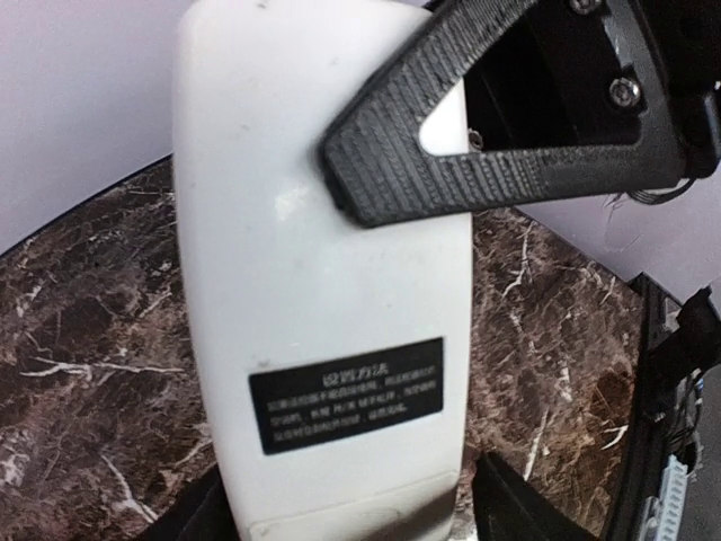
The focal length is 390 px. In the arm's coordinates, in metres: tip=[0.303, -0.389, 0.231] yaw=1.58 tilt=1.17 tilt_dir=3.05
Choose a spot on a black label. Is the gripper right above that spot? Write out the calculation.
Black label: at (321, 402)
Spot straight below the gripper: (360, 476)
Offset right in the image: about -0.016 m
Offset up in the image: about 0.003 m
Image right, in the arm's axes = (cos(yaw), sin(yaw)) = (cos(1.58), sin(1.58)) = (-0.009, 1.000)
Image up, in the arm's axes = (-sin(yaw), cos(yaw)) = (-1.000, -0.009)
Move = offset right * image right + offset up * image up = -0.016 * (-0.009, 1.000) + 0.003 * (-1.000, -0.009) = (-0.003, -0.016) m
Goal = tip + move = (0.303, -0.389) + (-0.003, -0.016) = (0.300, -0.405) m
Length of the move = sqrt((-0.003)^2 + (-0.016)^2) = 0.016 m
Lined up (within 0.02 m)? 0.016 < 0.02, so yes
